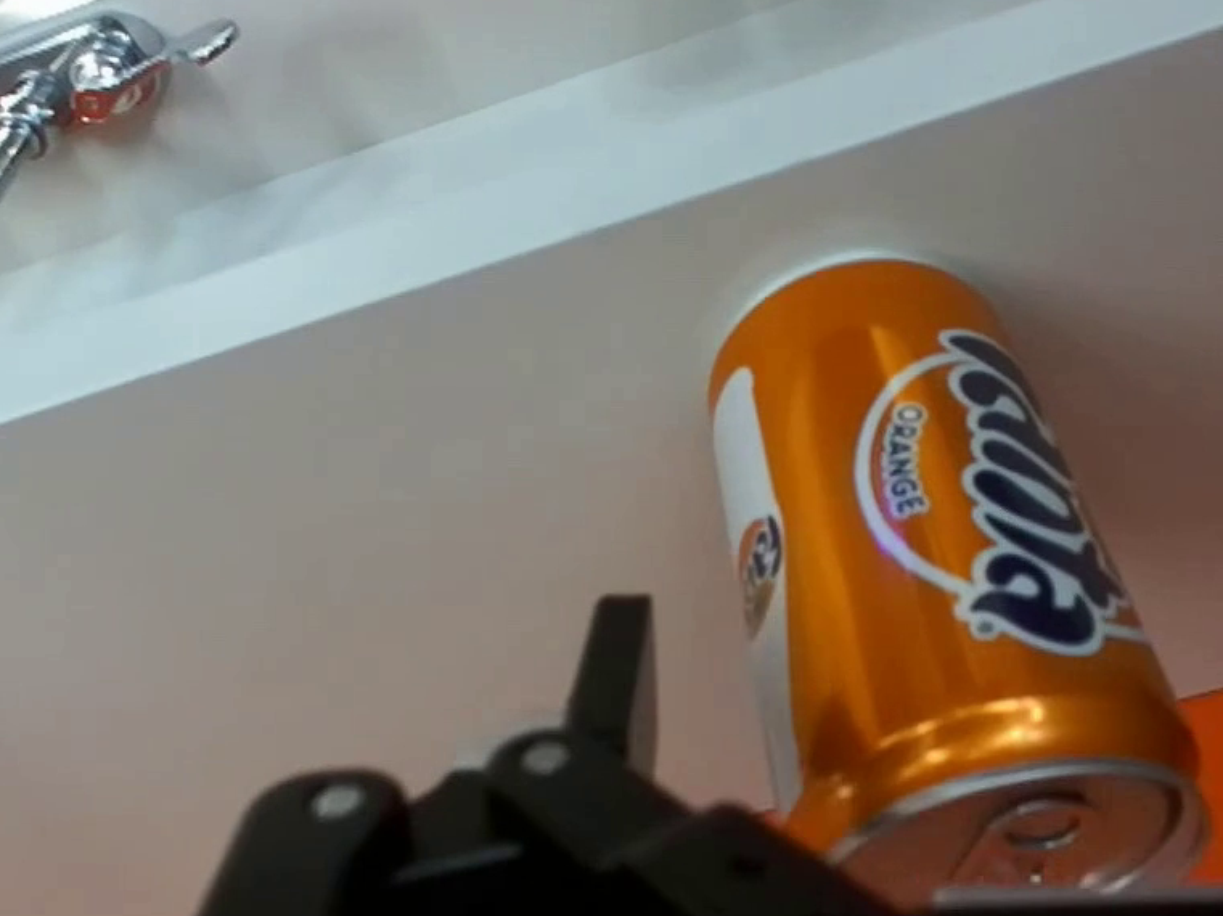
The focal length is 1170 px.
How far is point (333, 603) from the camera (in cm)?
24.8
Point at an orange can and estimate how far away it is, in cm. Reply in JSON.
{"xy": [977, 735], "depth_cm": 13.3}
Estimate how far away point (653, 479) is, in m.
0.23
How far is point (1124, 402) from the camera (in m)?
0.24
